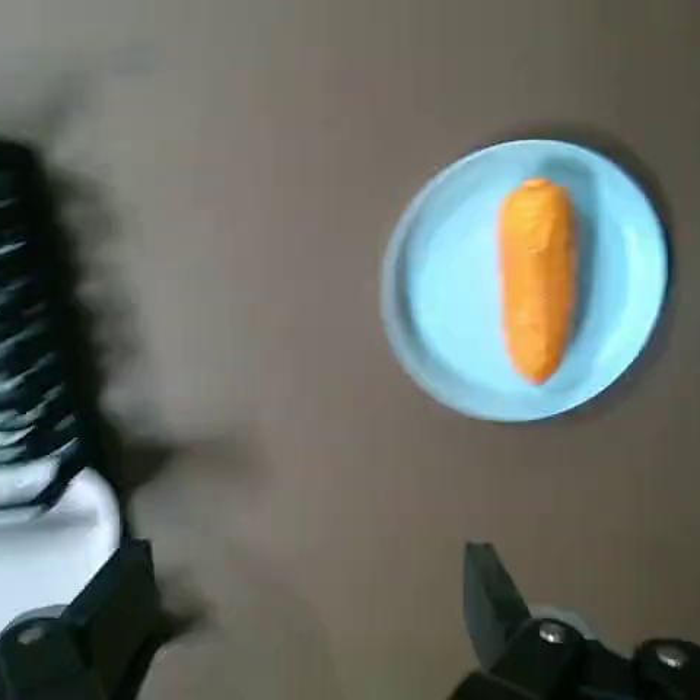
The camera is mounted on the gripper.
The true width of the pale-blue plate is 7.5 inches.
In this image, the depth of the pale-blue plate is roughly 15.5 inches.
